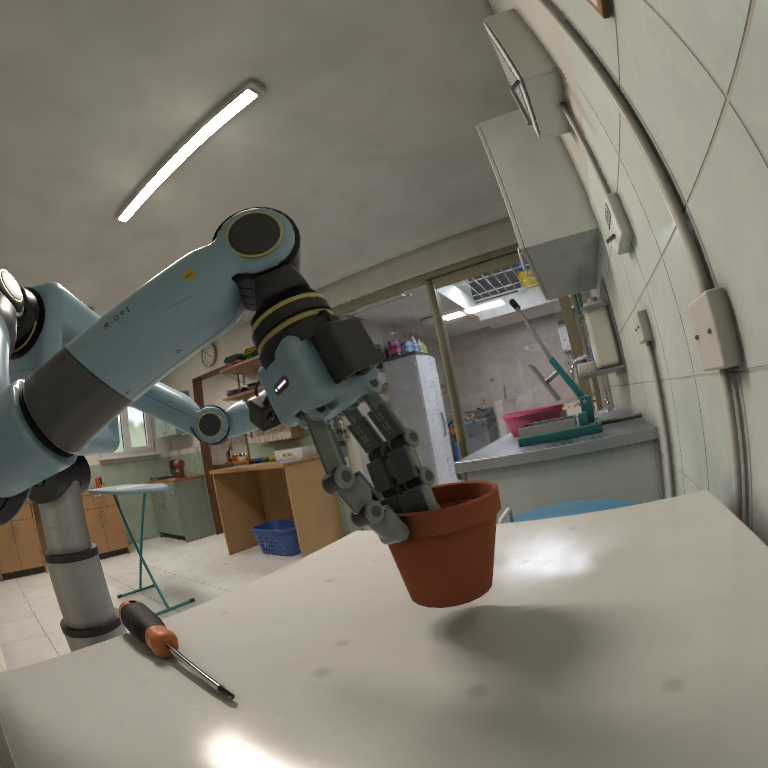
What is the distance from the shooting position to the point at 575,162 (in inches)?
39.93

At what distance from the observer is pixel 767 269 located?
196 millimetres

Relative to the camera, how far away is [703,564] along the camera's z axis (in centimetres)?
22.5

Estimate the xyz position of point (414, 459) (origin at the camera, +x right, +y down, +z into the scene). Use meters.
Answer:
(0.021, 0.052, 0.267)

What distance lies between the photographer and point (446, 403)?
6875 mm

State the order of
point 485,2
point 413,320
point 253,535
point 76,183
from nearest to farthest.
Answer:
point 485,2
point 76,183
point 253,535
point 413,320

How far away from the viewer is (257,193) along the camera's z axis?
77.81 inches

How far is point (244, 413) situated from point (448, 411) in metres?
6.203

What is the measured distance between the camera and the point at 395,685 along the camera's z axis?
20.1cm

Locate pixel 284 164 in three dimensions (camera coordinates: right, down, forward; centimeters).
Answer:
(-52.2, -115.3, 178.0)

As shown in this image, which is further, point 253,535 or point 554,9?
point 253,535

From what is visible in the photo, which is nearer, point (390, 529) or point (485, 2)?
point (390, 529)

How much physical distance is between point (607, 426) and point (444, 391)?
575.7cm

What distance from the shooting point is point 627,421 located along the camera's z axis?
1148 mm

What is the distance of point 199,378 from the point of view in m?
4.625

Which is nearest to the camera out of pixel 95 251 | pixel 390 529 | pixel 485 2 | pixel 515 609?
pixel 390 529

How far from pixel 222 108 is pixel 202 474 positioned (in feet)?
14.416

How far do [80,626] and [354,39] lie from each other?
1.917 m

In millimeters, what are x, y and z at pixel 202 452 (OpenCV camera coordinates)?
(-2320, 876, 4568)

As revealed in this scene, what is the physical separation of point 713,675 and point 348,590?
35.3cm

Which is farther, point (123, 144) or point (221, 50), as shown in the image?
point (123, 144)

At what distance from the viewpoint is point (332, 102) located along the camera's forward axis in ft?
4.617

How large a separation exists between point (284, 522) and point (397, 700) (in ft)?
12.561
